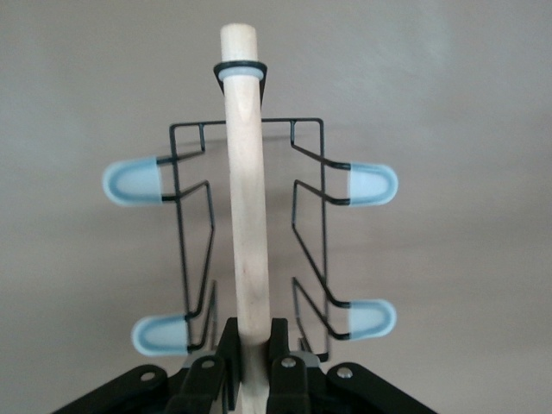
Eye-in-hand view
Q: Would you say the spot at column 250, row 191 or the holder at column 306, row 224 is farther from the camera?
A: That would be the holder at column 306, row 224.
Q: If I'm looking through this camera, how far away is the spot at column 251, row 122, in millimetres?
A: The depth is 122 mm.
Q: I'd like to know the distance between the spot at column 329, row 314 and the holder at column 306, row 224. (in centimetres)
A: Roughly 12.1 cm in a straight line.
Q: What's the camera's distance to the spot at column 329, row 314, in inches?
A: Around 16.6 in.
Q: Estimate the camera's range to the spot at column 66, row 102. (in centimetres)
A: Roughly 36.6 cm from the viewpoint.
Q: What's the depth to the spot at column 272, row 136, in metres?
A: Somewhere near 0.377 m.
